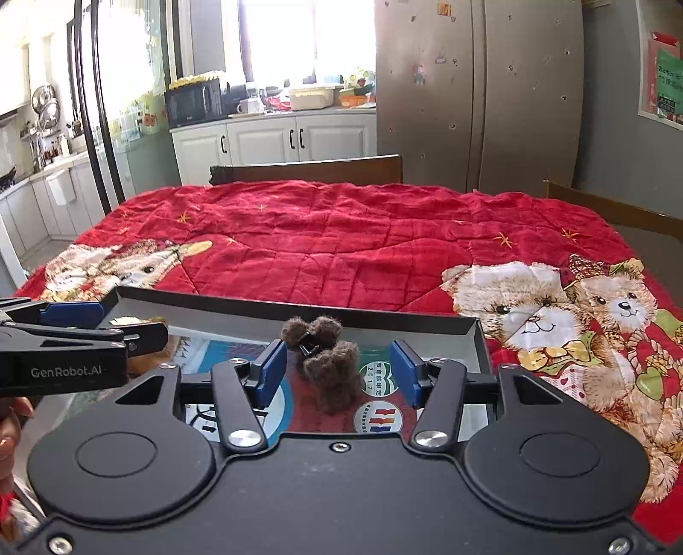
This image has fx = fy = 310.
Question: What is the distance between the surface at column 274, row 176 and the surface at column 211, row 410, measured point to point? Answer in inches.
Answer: About 23.1 in apart.

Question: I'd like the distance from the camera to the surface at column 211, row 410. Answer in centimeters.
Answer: The surface at column 211, row 410 sits about 18.4 cm away.

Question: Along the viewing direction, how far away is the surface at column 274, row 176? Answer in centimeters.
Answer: 68.5 cm, roughly.

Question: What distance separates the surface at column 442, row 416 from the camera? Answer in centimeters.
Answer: Roughly 6.3 cm from the viewpoint.

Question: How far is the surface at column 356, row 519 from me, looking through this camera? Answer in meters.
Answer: I'd say 0.037 m.

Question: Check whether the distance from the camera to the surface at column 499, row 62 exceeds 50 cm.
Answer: Yes.

